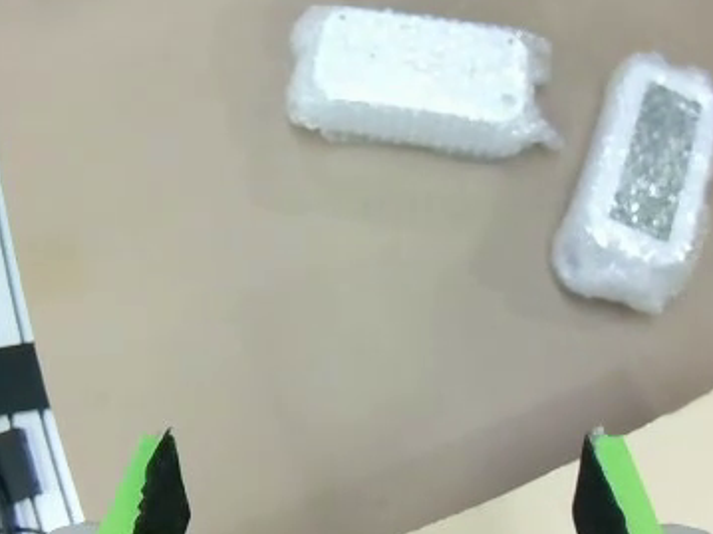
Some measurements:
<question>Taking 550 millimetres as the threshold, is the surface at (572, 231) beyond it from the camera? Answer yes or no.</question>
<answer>No.</answer>
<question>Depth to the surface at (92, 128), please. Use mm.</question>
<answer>486</answer>
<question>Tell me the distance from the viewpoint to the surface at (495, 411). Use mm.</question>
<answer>429</answer>
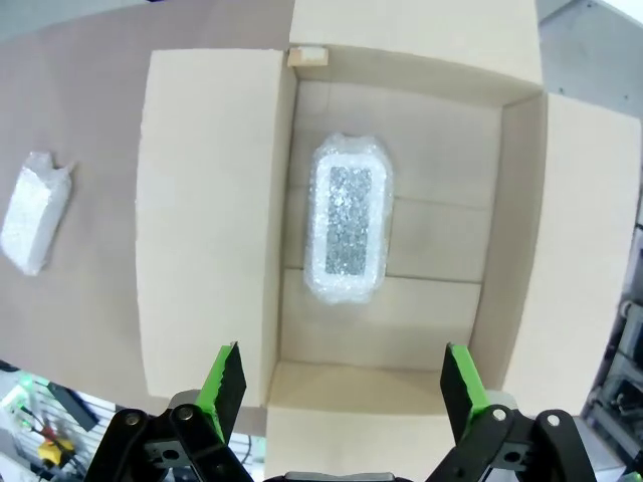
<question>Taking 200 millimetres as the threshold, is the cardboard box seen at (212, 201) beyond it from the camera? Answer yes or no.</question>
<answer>Yes.</answer>
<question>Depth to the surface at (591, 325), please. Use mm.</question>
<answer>305</answer>
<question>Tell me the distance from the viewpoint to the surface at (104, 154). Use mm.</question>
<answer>410</answer>
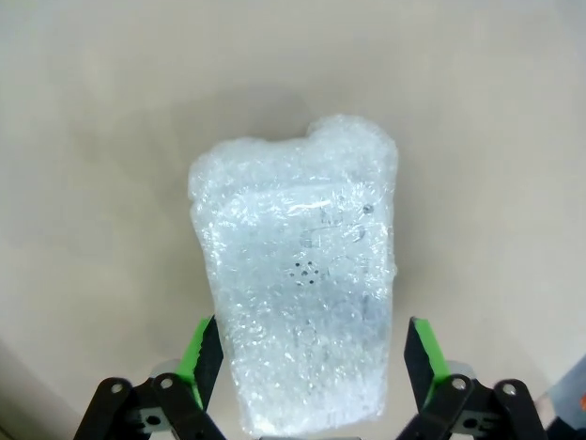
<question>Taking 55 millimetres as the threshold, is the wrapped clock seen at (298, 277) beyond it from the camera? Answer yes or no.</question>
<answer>Yes.</answer>
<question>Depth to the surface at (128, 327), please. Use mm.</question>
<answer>189</answer>
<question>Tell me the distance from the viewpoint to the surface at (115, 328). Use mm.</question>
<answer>188</answer>
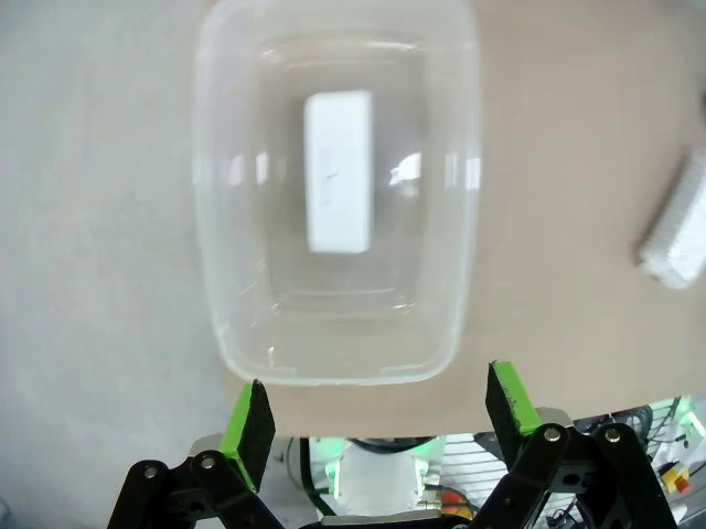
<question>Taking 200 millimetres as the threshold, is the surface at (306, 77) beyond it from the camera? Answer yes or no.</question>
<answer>Yes.</answer>
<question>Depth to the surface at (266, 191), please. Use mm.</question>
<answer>391</answer>
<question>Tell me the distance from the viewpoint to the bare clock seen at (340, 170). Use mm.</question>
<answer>320</answer>
